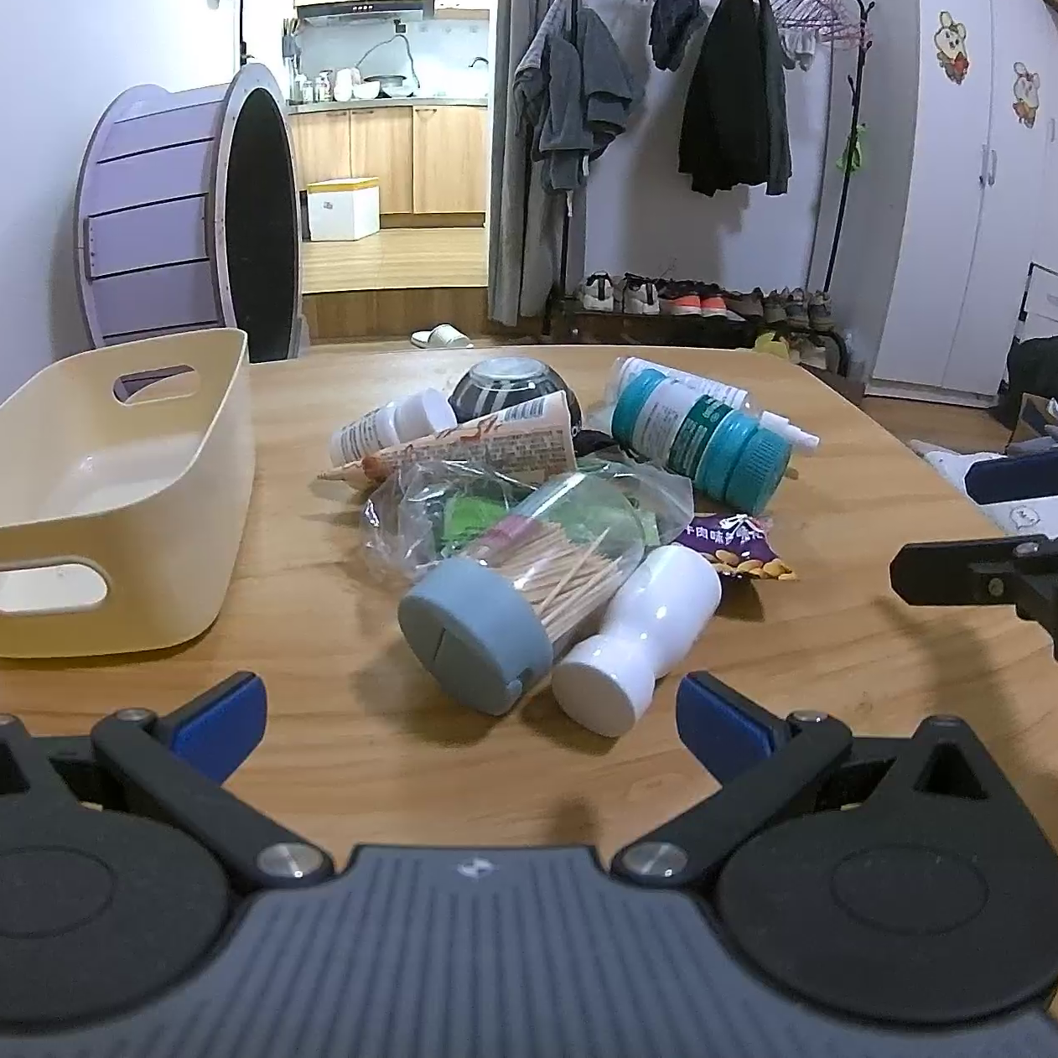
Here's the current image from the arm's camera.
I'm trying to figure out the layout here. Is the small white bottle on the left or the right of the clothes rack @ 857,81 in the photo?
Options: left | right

left

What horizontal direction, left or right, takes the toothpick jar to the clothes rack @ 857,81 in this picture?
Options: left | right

right

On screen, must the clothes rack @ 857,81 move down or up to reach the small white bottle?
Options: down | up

down

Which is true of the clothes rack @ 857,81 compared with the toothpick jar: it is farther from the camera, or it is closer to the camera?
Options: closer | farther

farther

